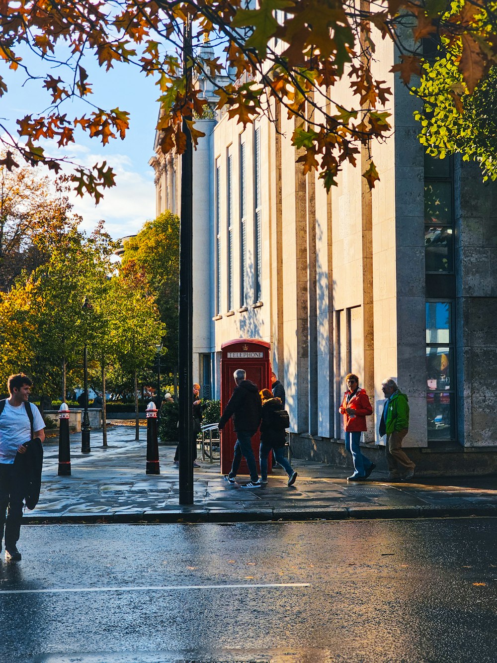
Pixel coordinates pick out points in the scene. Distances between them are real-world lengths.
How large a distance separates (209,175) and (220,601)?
1355 inches

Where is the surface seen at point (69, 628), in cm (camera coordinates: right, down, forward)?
(-127, 211, 614)

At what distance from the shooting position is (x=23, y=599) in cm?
704

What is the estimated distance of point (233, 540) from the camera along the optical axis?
9.84 meters

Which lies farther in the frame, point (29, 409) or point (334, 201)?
point (334, 201)

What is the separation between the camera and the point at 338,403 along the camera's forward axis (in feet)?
62.6

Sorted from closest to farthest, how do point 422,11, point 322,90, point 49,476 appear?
point 422,11, point 49,476, point 322,90

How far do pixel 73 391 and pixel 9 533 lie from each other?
4084cm

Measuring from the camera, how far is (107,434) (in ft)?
133

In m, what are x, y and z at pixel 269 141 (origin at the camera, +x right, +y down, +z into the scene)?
(0.64, -5.77, 26.22)

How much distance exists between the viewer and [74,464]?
21.2m

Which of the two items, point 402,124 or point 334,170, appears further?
point 402,124

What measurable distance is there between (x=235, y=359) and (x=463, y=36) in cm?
1210

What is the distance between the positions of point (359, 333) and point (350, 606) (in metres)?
11.3

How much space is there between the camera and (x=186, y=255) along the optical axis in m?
12.4

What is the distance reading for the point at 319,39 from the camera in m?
3.50

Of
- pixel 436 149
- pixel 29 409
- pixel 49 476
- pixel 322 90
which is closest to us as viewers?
pixel 29 409

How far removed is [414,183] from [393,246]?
121 cm

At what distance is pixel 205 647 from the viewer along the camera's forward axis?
567cm

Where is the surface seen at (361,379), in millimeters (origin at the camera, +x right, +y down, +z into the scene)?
(2260, 954, 17297)

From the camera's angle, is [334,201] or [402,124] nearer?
[402,124]

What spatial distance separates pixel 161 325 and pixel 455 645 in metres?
40.0

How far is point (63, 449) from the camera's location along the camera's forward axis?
17.3m
